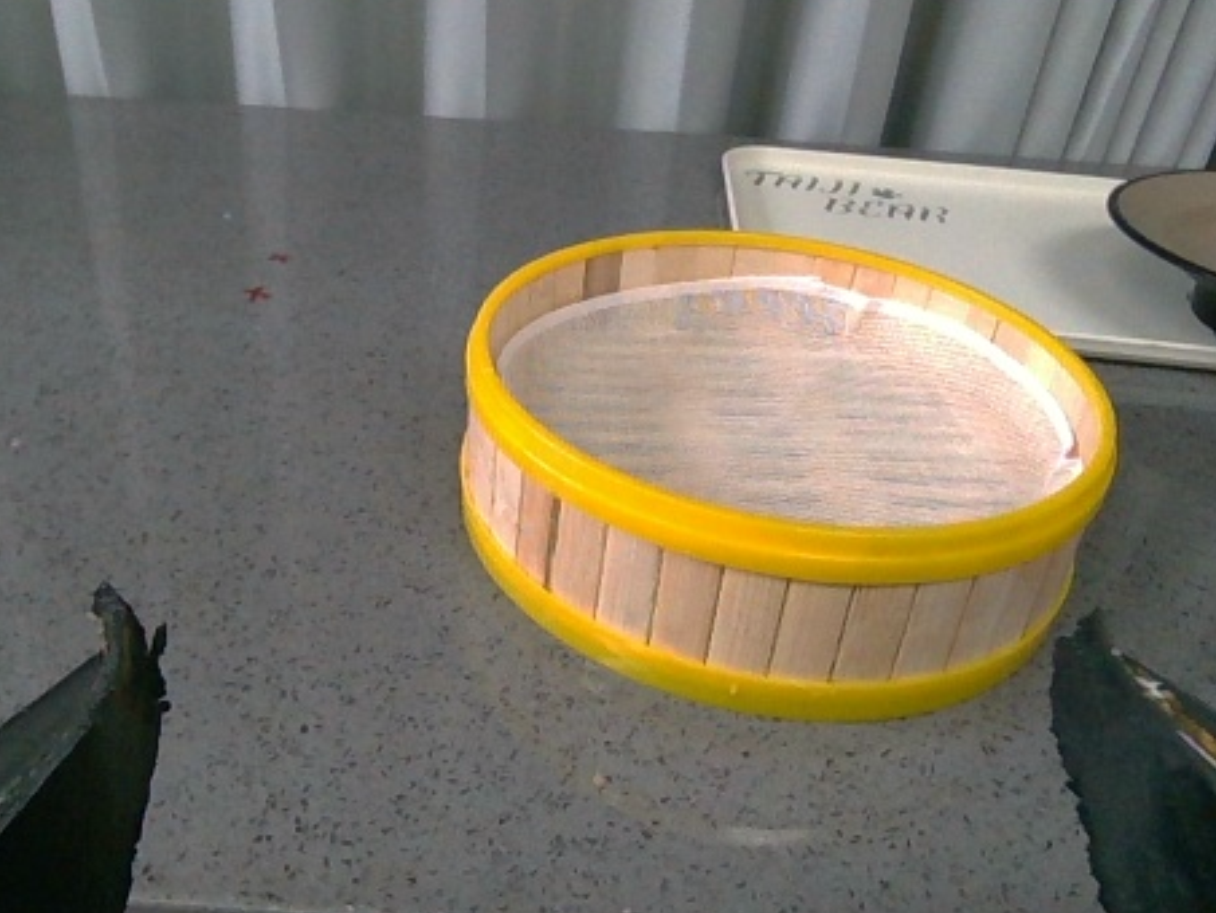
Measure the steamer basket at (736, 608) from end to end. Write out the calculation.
Real span ≈ 18.5 cm
Edge pixels: (470, 414), (1081, 536)
Apparent span = sqrt((1081 - 470)^2 + (536 - 414)^2) = 623 px
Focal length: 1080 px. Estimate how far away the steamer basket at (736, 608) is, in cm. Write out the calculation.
Distance from the camera = focal length * real span / apparent span = 1080 * 18.5 / 623 = 32.1 cm
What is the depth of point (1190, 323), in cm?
57.2
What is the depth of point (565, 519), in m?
0.31
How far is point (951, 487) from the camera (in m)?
0.37
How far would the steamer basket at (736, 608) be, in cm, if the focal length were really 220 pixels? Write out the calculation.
Distance from the camera = focal length * real span / apparent span = 220 * 18.5 / 623 = 6.5 cm
